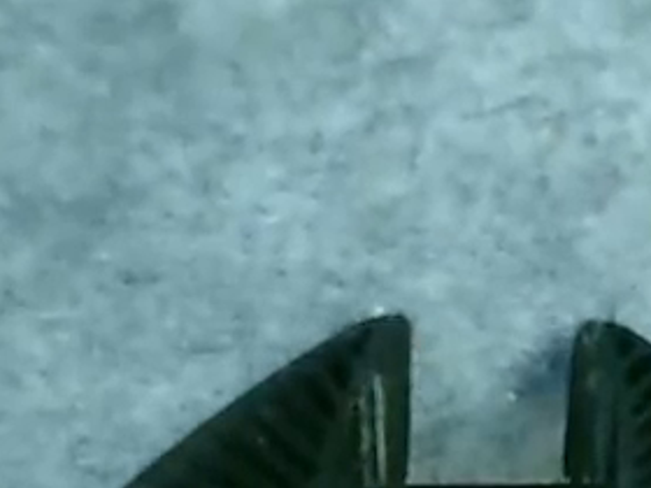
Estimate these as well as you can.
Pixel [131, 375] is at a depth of 13 cm.
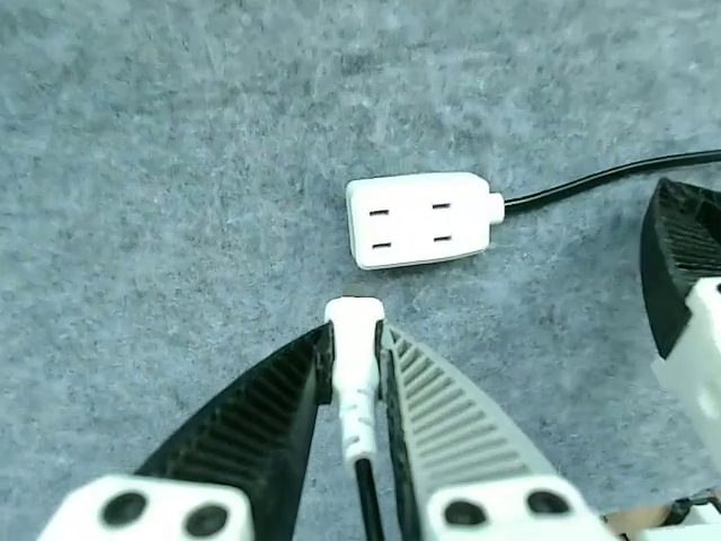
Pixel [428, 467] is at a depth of 8 cm.
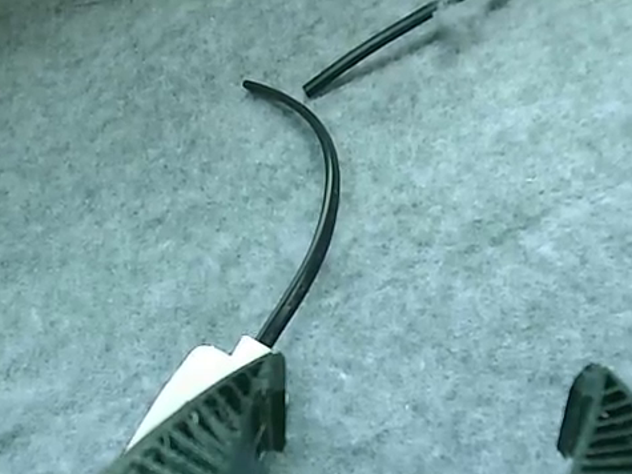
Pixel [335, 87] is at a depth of 22 cm.
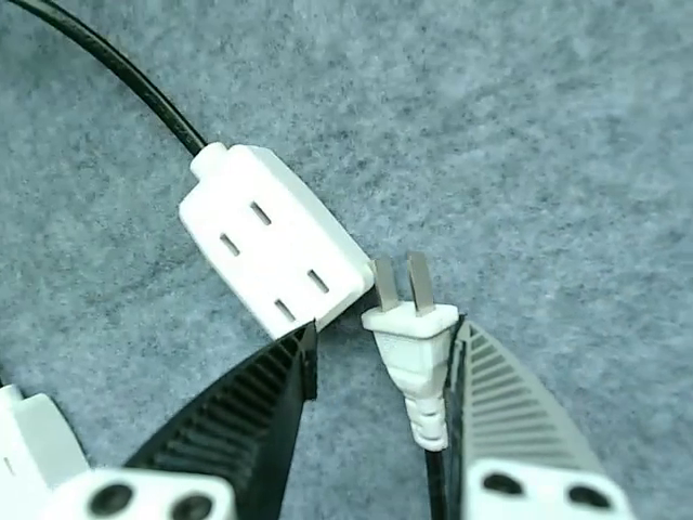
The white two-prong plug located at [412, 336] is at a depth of 12 cm.
